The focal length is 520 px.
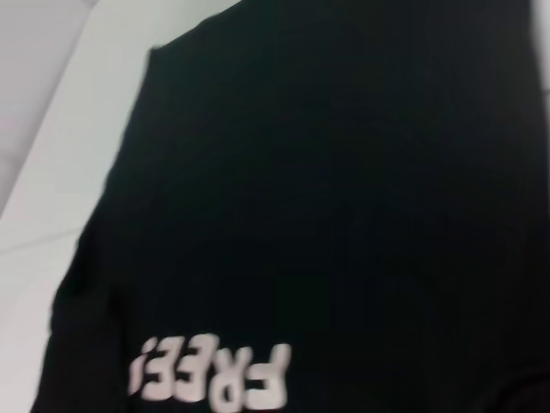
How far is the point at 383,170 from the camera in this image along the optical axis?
0.392 meters

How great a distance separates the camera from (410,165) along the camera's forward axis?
1.241 feet

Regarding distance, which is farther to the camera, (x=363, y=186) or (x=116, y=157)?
(x=116, y=157)

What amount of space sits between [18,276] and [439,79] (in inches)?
23.49

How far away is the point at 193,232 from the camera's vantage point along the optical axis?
506 mm

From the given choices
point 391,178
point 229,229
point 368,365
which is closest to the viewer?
point 368,365

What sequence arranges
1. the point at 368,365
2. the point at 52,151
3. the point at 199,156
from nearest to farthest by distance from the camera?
1. the point at 368,365
2. the point at 199,156
3. the point at 52,151

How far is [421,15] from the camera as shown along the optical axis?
44.9cm

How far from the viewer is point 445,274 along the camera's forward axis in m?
0.320

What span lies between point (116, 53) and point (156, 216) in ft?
1.457

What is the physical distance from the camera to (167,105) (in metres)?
0.672

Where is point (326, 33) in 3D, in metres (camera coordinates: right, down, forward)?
(0.046, -0.175, 0.525)

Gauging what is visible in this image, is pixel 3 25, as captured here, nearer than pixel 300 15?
No

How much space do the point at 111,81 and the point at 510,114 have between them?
0.663 meters

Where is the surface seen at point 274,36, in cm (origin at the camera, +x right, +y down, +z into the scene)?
(-0.6, -19.1, 58.6)

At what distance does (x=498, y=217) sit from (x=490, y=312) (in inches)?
2.37

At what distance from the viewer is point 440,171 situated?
0.359m

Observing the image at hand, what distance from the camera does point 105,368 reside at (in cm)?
47.9

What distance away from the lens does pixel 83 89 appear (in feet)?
2.954

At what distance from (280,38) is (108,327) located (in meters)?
0.351

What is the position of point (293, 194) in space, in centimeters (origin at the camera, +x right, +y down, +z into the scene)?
(1.1, -1.1, 44.2)

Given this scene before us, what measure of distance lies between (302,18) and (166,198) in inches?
9.60

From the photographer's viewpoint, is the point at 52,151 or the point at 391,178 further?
the point at 52,151
